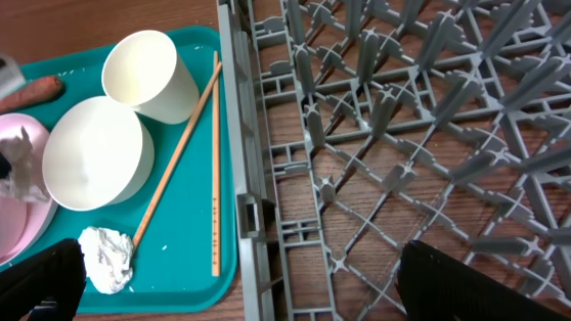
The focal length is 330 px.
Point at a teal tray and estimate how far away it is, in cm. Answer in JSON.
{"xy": [174, 284], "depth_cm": 32.0}
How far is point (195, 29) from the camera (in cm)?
38.8
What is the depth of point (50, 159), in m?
0.352
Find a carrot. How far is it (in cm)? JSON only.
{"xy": [44, 89], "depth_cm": 41.3}
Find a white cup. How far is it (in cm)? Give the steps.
Location: (148, 82)
Endpoints: (111, 52), (197, 97)
Apparent size = sqrt((197 - 111)^2 + (97 - 52)^2) = 97 px
True size: about 9.3 cm
Distance from the camera = focal length * true size / apparent size = 330 * 9.3 / 97 = 31.6 cm
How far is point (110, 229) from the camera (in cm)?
34.4
